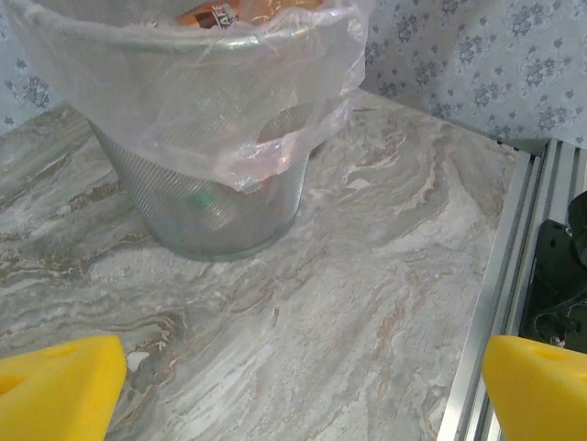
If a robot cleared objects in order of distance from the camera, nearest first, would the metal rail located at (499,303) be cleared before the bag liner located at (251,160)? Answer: No.
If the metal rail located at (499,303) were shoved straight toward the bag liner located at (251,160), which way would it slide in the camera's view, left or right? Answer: Left.
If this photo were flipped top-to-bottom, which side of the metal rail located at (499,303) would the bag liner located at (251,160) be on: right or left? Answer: Left.
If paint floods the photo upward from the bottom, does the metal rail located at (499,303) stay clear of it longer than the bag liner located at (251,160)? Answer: No.
